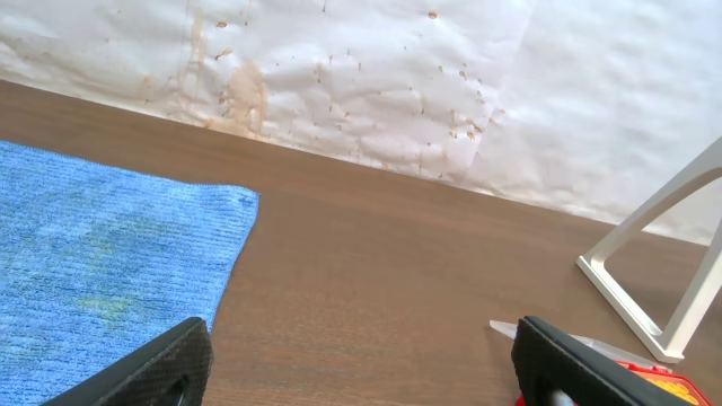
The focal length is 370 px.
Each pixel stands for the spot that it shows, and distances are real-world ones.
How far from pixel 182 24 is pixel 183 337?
54.9 centimetres

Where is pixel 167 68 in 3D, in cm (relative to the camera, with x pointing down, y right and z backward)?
(-20.1, -27.3, -53.6)

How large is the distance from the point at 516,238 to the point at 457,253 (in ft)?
0.442

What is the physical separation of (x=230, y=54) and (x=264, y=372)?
451 mm

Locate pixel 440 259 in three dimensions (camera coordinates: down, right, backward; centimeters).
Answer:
(6.7, 10.6, -44.4)

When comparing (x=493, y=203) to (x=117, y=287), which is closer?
(x=117, y=287)

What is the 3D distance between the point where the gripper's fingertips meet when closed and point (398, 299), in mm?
278

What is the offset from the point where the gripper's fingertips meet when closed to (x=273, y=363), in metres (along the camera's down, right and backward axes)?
(0.082, -0.059, -0.173)

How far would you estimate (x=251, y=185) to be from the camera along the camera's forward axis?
0.471 meters

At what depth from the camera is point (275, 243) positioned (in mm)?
386

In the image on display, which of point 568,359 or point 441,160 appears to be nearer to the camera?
point 568,359

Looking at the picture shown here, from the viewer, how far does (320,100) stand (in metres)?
0.573

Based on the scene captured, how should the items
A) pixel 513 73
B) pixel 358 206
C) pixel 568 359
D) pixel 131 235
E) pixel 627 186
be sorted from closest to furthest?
pixel 568 359 < pixel 131 235 < pixel 358 206 < pixel 513 73 < pixel 627 186

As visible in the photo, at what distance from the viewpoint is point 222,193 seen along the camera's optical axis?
0.423 metres

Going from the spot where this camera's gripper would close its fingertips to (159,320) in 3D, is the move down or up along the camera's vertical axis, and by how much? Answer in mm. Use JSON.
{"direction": "down", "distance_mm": 51}

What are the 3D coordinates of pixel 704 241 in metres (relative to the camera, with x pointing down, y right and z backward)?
(0.076, 0.714, -0.737)

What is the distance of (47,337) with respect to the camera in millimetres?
238

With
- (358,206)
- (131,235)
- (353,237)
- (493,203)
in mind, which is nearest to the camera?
(131,235)

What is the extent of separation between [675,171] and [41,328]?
91.2cm

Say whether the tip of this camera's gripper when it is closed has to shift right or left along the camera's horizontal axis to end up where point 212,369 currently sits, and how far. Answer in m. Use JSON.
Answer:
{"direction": "left", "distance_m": 0.097}

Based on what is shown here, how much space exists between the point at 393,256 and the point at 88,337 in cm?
28.8

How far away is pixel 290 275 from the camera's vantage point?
35.2cm

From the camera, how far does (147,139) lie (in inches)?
19.62

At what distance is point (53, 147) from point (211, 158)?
174mm

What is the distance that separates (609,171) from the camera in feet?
2.150

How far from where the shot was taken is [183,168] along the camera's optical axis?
461mm

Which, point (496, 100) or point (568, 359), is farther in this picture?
point (496, 100)
